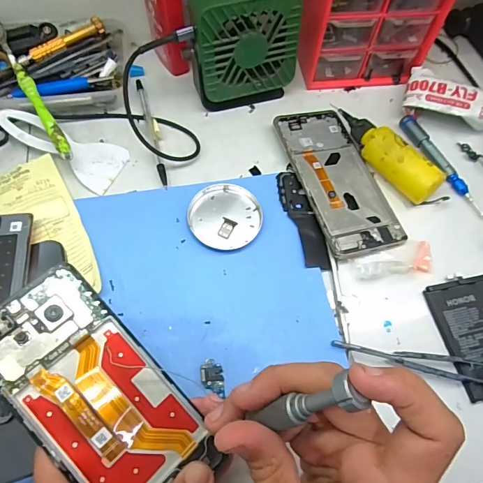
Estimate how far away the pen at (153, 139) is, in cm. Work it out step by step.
Edges: (139, 78), (167, 187)
Physical span across the view ≈ 11.3 cm
Span in pixels = √((167 − 139)² + (187 − 78)²) = 113 px
Focal length ≈ 400 px
Depth = focal length × physical span / span in pixels = 400 × 11.3 / 113 = 40.0 cm
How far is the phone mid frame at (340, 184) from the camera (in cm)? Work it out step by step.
Edges: (301, 113), (372, 253)
Physical span across the view ≈ 15.1 cm
Span in pixels = √((372 − 301)² + (253 − 113)²) = 157 px
Depth = focal length × physical span / span in pixels = 400 × 15.1 / 157 = 38.5 cm
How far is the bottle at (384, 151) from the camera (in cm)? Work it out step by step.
Edges: (337, 108), (434, 193)
Physical span across the view ≈ 12.4 cm
Span in pixels = √((434 − 337)² + (193 − 108)²) = 129 px
Depth = focal length × physical span / span in pixels = 400 × 12.4 / 129 = 38.4 cm
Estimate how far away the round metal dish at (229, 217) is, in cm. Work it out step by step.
Edges: (186, 217), (263, 217)
Physical span across the view ≈ 6.9 cm
Span in pixels = 263 − 186 = 77 px
Depth = focal length × physical span / span in pixels = 400 × 6.9 / 77 = 35.8 cm
